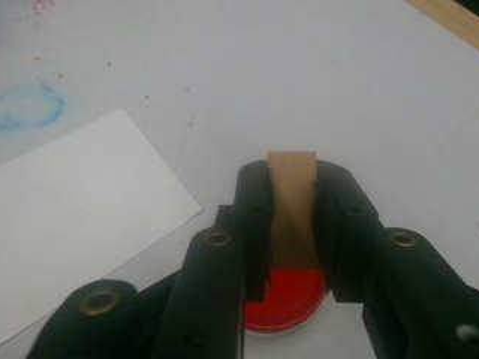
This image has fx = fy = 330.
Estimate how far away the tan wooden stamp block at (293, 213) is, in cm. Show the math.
True size ≈ 3.6 cm
Opposite edges: (292, 151), (294, 268)
Apparent size = √((294 − 292)² + (268 − 151)²) = 117 px
Distance = focal length × true size ÷ apparent size = 330 × 3.6 ÷ 117 = 10.2 cm
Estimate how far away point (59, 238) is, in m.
0.197
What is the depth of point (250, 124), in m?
0.257
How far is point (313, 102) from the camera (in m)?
0.277
